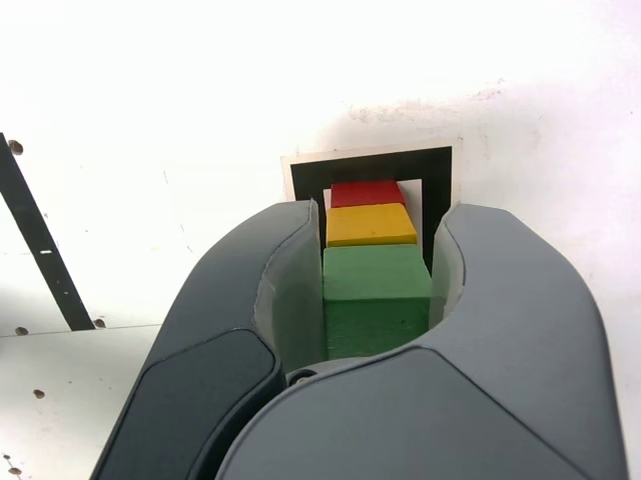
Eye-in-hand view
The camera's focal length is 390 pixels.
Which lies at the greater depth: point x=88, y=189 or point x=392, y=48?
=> I'd go with point x=88, y=189.
